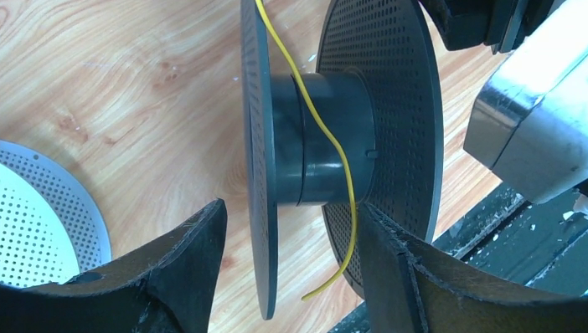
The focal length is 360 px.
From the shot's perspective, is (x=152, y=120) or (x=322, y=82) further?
(x=152, y=120)

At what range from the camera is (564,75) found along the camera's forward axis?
0.065m

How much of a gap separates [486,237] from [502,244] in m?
0.017

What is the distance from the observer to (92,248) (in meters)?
0.268

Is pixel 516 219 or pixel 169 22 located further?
pixel 516 219

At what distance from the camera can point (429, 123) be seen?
0.447 ft

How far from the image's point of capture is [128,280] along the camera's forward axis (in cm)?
7.0

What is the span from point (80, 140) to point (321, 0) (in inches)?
9.25

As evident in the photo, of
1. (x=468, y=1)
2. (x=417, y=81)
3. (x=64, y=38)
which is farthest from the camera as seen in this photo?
(x=64, y=38)

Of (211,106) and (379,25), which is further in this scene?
(211,106)

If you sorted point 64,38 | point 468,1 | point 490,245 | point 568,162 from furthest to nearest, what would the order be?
point 490,245, point 64,38, point 468,1, point 568,162

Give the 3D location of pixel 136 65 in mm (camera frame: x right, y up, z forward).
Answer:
(-129, 83, 296)

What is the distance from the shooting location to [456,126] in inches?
13.74

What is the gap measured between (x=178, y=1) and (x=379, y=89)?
0.209 m

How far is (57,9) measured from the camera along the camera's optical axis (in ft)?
0.927

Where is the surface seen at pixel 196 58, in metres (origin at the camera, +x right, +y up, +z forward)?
(-0.082, 0.091, 0.303)

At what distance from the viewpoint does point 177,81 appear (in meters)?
0.302

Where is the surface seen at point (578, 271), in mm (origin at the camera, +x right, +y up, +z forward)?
(298, -110, 375)

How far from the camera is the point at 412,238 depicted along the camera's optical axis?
0.339 feet

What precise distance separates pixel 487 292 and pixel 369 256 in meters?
0.056

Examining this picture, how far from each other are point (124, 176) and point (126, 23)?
125 millimetres

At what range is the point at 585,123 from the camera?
6.3 centimetres

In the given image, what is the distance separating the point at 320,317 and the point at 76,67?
30.3cm
